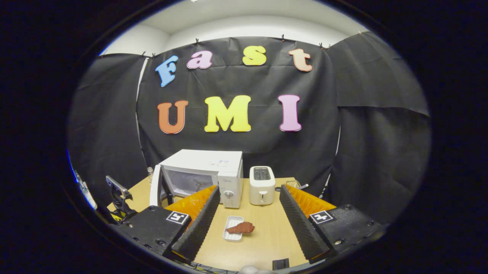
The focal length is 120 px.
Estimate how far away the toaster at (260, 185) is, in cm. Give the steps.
Actual span ~ 11.7 cm
Opposite edges: (249, 185), (275, 185)
Span in the image = 275 - 249 = 26 px
Distance = focal length * actual span / span in the image = 120 * 11.7 / 26 = 54.0 cm
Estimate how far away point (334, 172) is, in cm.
81.7
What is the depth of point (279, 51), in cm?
74.9
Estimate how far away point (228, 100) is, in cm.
88.9
